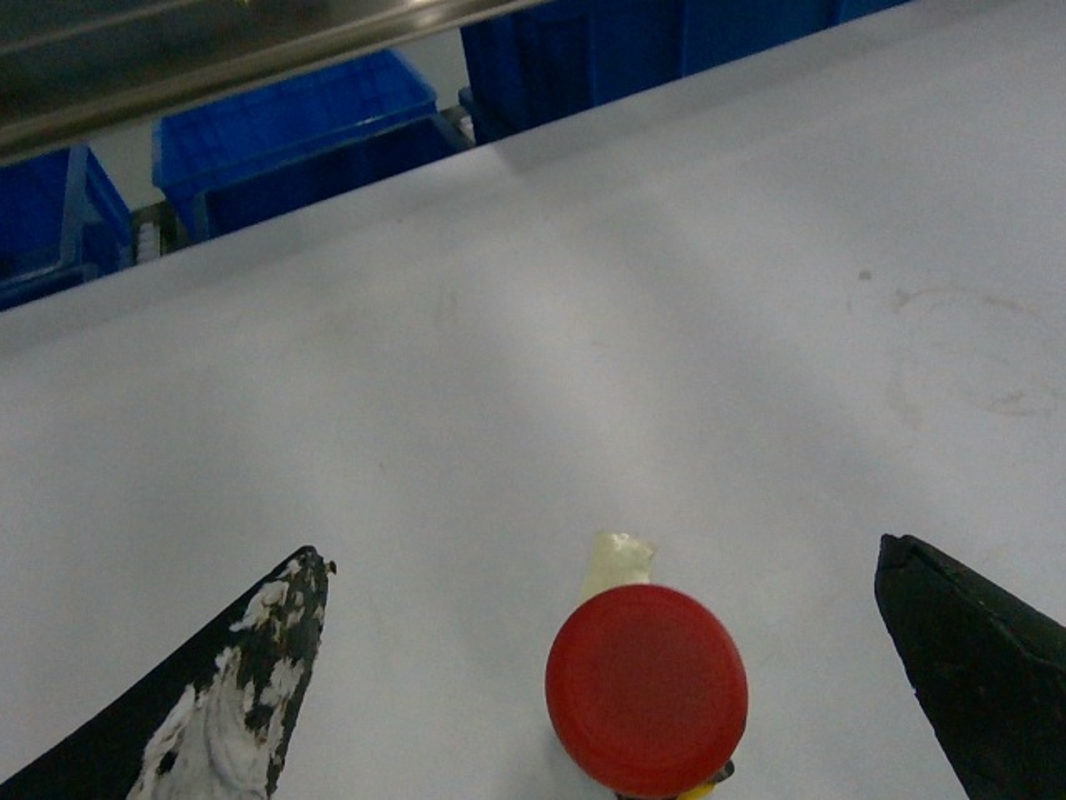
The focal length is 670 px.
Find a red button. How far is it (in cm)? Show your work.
Position in the image: (645, 684)
Edge pixels: (547, 691), (747, 691)
Size in the image = 747 − 547 = 200 px
Actual size ≈ 3.5 cm
Distance from the camera = focal length × actual size / size in the image = 670 × 3.5 / 200 = 11.7 cm
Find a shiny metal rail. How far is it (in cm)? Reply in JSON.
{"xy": [87, 65], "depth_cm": 22.5}
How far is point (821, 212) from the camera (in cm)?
30.3
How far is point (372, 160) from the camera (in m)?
0.854
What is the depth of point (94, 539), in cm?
23.1
